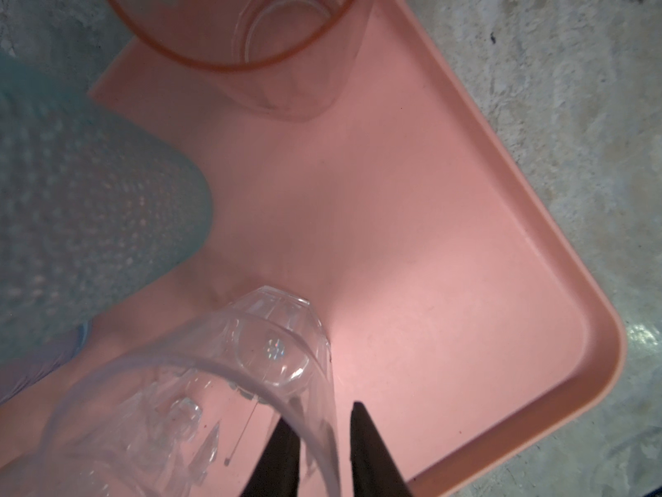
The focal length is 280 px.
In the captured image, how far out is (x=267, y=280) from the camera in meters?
0.16

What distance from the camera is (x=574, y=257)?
139mm

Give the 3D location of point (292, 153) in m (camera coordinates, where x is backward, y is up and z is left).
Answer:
(-0.147, 0.047, 0.021)

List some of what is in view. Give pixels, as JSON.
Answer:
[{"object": "clear glass", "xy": [234, 387]}]

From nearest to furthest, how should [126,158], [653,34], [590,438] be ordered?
[126,158]
[653,34]
[590,438]

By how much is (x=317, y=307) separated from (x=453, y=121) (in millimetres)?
115

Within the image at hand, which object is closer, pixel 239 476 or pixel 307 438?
pixel 307 438

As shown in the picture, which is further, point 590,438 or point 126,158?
point 590,438

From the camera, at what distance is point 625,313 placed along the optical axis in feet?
0.49

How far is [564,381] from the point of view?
0.15 meters

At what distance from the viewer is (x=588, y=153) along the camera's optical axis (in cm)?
14.1

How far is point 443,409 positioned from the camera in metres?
0.16

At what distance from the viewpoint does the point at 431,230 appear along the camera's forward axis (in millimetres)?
149

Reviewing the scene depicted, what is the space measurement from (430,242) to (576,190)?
76mm

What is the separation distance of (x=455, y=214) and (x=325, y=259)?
72 mm

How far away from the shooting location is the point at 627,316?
5.94 inches

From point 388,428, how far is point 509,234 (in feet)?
0.41

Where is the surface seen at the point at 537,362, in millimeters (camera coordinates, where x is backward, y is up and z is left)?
(-155, -59, -114)
